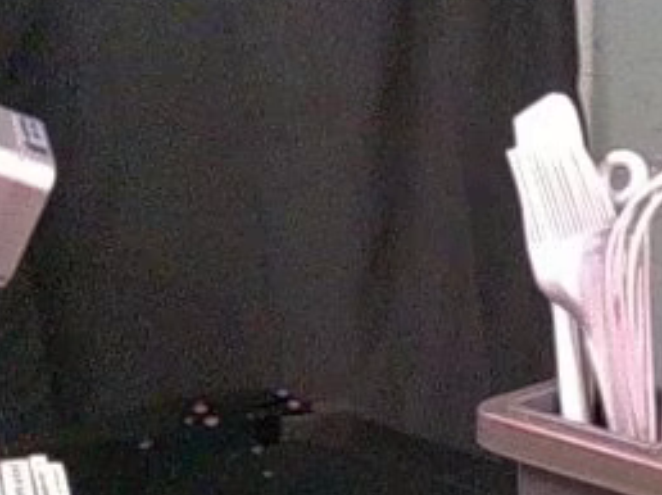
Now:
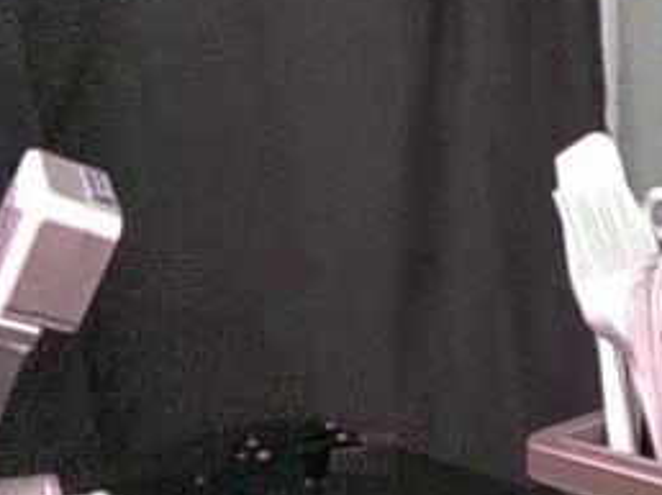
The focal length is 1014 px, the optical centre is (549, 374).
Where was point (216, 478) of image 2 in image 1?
[161, 443]
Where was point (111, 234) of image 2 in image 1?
[43, 185]
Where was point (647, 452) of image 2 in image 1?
[600, 422]
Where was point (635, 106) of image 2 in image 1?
[608, 76]
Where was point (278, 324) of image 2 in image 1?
[240, 290]
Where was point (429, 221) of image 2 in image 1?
[397, 189]
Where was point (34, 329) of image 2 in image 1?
out of view
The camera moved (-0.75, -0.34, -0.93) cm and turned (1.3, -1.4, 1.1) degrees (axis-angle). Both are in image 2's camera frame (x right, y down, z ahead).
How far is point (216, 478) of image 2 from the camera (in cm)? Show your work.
In image 1: (161, 443)
Lens distortion: small
Without the rotation = (161, 443) rotated by (-1.3, 1.4, -1.1) degrees = (190, 473)
Disparity in x = 190 - 216 = -26 px
Pixels from centre = 190 - 549 = -359 px
Depth = (focal length * move right - pixels from centre * move ahead) / disparity = (1014 * (-0.75) - (-359) * (-0.93)) / (-26) = (-760.5 - 333.87) / (-26) = -1094.37 / (-26) = 42.1 cm
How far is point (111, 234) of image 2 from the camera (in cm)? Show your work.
In image 1: (43, 185)
Lens distortion: small
Without the rotation = (43, 185) rotated by (-1.3, 1.4, -1.1) degrees = (72, 220)
Disparity in x = 72 - 111 = -39 px
Pixels from centre = 72 - 549 = -477 px
Depth = (focal length * move right - pixels from centre * move ahead) / disparity = (1014 * (-0.75) - (-477) * (-0.93)) / (-39) = (-760.5 - 443.61) / (-39) = -1204.11 / (-39) = 30.9 cm
